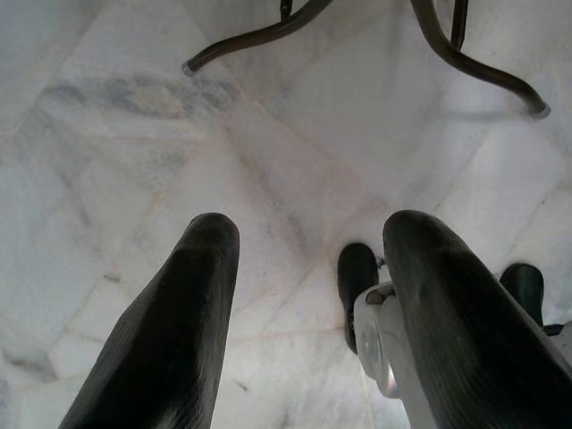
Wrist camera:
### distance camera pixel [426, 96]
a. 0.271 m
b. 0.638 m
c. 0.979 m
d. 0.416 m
b

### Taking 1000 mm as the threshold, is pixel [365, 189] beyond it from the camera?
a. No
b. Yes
a

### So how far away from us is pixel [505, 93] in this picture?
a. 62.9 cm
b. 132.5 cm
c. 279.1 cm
a

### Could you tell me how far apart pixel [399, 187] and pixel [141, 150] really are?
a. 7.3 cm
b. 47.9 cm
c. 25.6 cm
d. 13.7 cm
b

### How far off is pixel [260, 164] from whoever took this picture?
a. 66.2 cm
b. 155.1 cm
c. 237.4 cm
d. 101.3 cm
a

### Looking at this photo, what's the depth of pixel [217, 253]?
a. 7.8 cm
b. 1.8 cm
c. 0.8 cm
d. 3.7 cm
a

